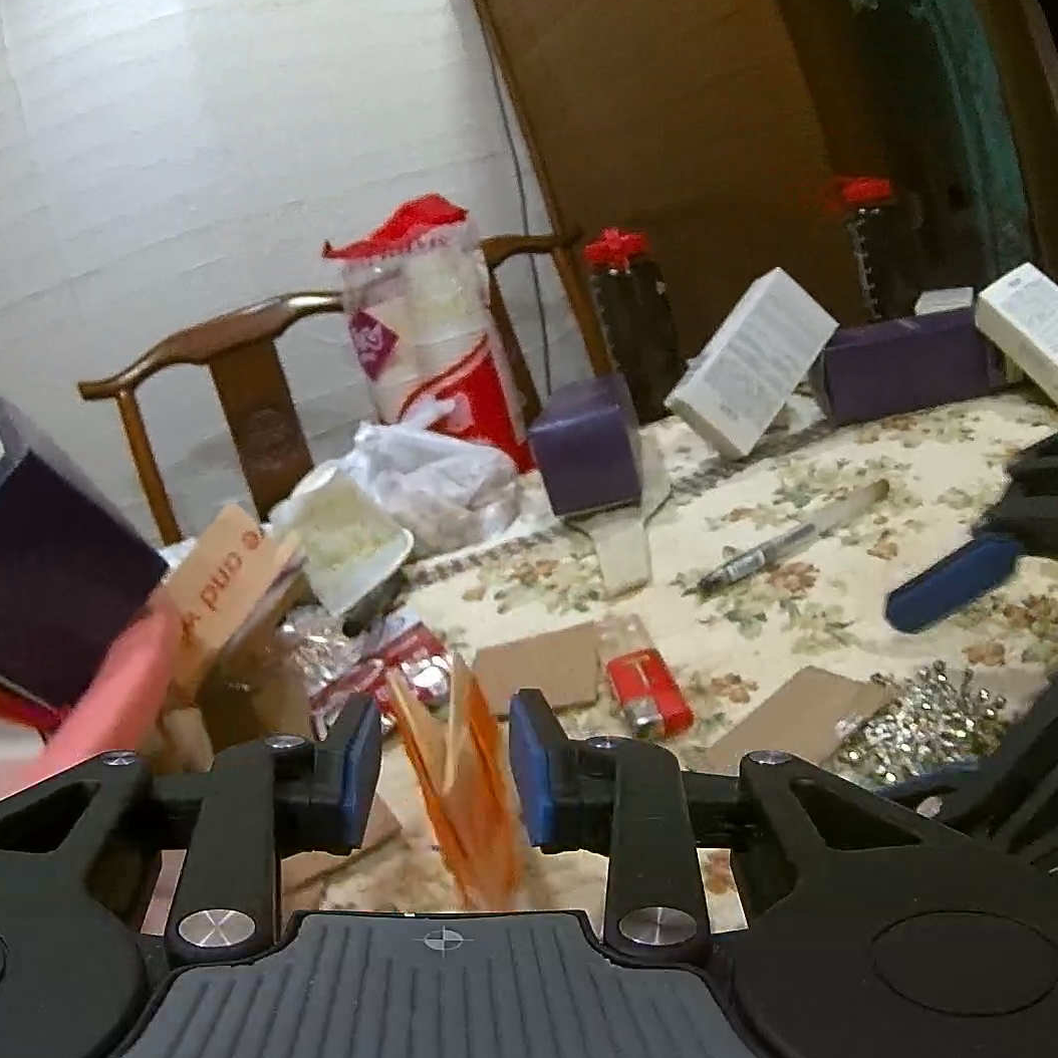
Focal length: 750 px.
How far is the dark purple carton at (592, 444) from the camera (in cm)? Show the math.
True span: about 6.4 cm
Edge pixels: (534, 456), (639, 436)
Span in pixels = sqrt((639 - 534)^2 + (456 - 436)^2) = 107 px
Distance = focal length * true span / span in pixels = 750 * 6.4 / 107 = 44.9 cm
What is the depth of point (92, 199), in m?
1.272
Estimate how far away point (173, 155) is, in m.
1.293
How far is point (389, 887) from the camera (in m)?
0.219
